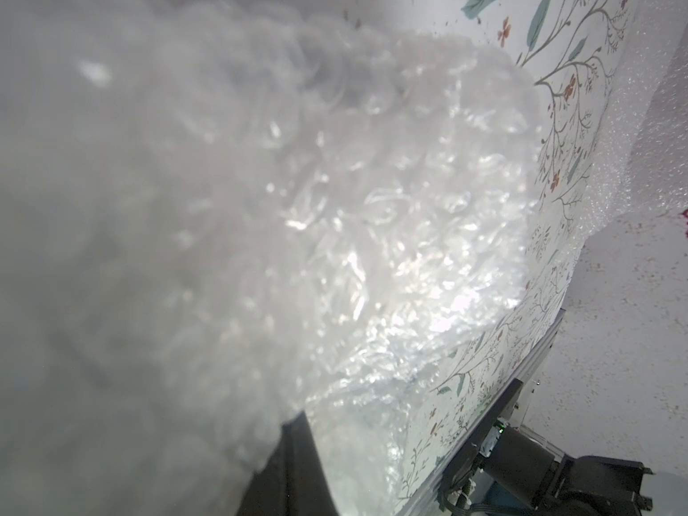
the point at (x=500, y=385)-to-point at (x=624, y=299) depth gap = 0.122 metres
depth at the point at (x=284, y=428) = 0.081 metres
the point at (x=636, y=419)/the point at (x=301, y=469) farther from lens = the point at (x=636, y=419)
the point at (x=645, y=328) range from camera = 0.560 metres
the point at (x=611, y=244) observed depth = 0.543 metres
